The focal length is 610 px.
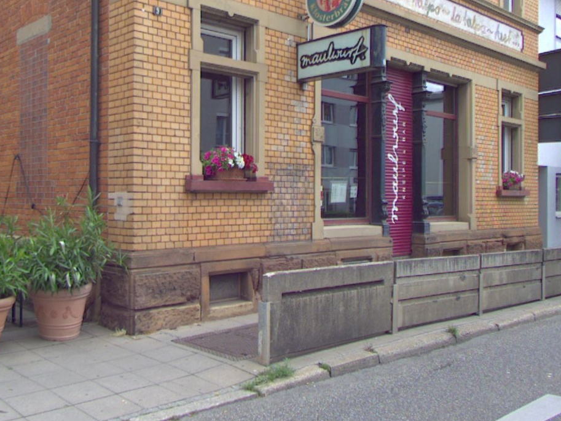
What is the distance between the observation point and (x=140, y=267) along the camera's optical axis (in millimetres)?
6516

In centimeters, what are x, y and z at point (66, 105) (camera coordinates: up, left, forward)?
(131, 276, 751)

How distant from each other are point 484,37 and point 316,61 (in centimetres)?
537

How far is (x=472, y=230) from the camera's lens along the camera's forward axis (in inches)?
483

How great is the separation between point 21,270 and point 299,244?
13.1ft

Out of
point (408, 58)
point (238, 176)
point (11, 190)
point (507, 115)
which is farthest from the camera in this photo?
point (507, 115)

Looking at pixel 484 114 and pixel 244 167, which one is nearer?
pixel 244 167

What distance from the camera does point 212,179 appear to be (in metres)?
7.21

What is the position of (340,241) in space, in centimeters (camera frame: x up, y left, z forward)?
(-43, -83, 917)

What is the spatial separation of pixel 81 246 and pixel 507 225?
10019 mm

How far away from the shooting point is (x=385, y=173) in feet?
33.5

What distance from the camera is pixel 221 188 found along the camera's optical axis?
742 centimetres

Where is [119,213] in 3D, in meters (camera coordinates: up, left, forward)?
(-0.04, 1.82, 6.73)

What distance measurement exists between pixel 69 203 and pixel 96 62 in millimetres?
1799

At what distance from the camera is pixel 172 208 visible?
6.92 metres

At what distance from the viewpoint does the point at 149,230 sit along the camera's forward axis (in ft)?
21.9

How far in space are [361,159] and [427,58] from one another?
2170 millimetres

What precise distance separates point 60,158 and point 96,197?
1.26 metres

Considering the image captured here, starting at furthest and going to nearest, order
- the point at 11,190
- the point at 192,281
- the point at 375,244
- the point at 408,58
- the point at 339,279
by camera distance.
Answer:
the point at 408,58
the point at 375,244
the point at 11,190
the point at 192,281
the point at 339,279

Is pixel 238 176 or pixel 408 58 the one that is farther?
pixel 408 58

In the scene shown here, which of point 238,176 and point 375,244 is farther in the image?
point 375,244

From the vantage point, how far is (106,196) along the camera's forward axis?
272 inches

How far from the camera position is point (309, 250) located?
8.69 metres
